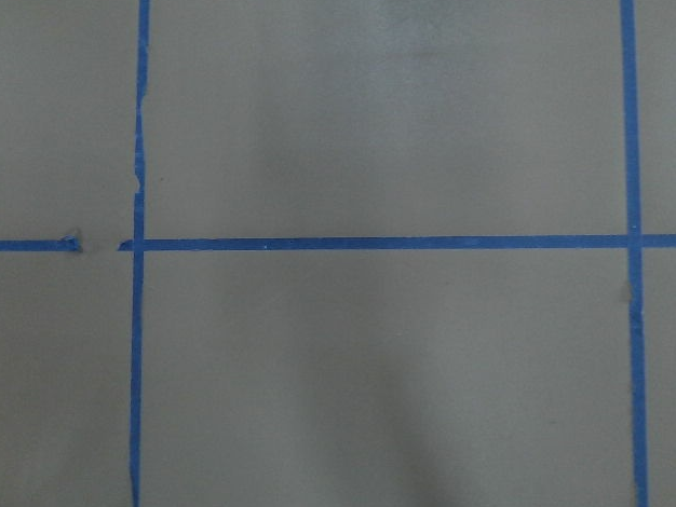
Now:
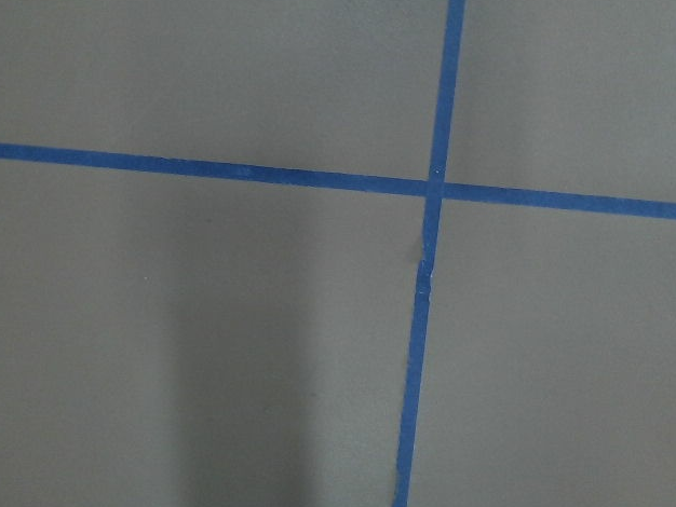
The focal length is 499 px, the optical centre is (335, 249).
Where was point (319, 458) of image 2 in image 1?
[562, 479]
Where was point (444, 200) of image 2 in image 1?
[643, 249]
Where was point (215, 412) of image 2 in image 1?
[467, 444]
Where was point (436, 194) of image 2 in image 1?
[636, 245]
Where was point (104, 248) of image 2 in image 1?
[363, 313]
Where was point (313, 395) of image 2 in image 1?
[551, 423]
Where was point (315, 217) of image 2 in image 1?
[536, 272]
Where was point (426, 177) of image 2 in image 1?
[625, 232]
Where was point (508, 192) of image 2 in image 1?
out of view
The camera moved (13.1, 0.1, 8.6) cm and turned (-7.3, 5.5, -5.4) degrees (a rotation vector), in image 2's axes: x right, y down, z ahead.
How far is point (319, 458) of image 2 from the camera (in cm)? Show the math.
Match in image 1: (562, 479)
Lens distortion: small
Corrected for the turn = (562, 479) rotated by (7.3, -5.5, 5.4) degrees = (479, 416)
Disparity in x = 479 - 319 = 160 px
Pixels from centre = 479 - 335 = 144 px
Depth = (focal length * move right - pixels from centre * move ahead) / disparity = (499 * 13.1 - 144 * 8.6) / 160 = (6536.9 - 1238.4) / 160 = 5298.5 / 160 = 33.1 cm
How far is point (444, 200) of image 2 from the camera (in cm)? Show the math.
Match in image 1: (643, 249)
Lens distortion: small
Corrected for the turn = (643, 249) rotated by (7.3, -5.5, 5.4) degrees = (583, 212)
Disparity in x = 583 - 444 = 139 px
Pixels from centre = 583 - 335 = 248 px
Depth = (focal length * move right - pixels from centre * move ahead) / disparity = (499 * 13.1 - 248 * 8.6) / 139 = (6536.9 - 2132.8) / 139 = 4404.1 / 139 = 31.7 cm
